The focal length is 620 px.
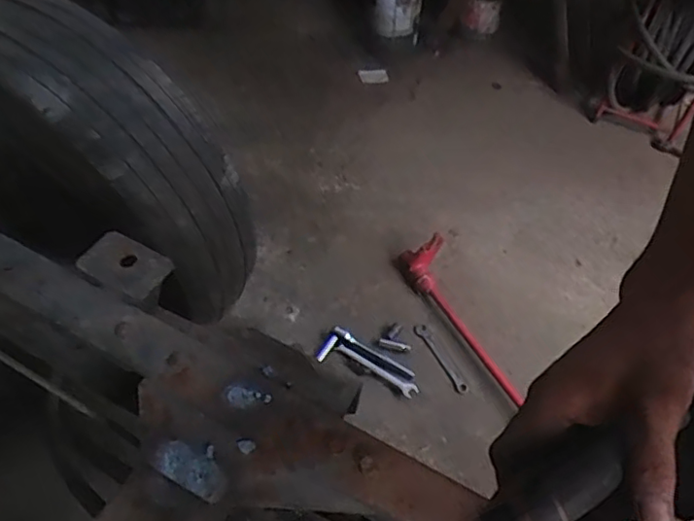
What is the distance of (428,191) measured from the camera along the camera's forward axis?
1532 millimetres

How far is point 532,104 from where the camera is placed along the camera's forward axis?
176.9 cm

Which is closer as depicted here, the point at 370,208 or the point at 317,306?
the point at 317,306

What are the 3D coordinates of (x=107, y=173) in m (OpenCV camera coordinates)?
(-0.277, -0.100, 0.714)

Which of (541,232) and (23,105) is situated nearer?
(23,105)

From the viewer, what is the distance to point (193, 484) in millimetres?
434

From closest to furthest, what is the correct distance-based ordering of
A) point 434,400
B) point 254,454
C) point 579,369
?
point 579,369, point 254,454, point 434,400

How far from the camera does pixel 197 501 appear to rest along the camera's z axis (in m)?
0.430

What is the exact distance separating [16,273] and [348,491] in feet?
1.106

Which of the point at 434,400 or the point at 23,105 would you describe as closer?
the point at 23,105

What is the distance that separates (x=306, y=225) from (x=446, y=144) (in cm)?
50.9

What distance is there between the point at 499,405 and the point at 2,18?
1.001m

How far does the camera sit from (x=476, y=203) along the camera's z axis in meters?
1.513

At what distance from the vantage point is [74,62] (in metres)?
0.720

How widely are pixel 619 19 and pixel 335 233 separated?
1.078m

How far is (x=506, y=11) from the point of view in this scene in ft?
5.967

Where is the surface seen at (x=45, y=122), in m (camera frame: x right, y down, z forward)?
(-0.341, -0.156, 0.700)

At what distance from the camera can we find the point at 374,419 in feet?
3.740

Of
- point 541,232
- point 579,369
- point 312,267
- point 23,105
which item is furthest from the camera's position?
point 541,232

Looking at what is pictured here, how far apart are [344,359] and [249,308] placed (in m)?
0.220

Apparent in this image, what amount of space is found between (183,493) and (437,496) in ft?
0.588

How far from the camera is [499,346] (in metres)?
1.267

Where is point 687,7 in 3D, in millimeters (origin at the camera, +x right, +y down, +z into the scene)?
(836, -621, 1518)
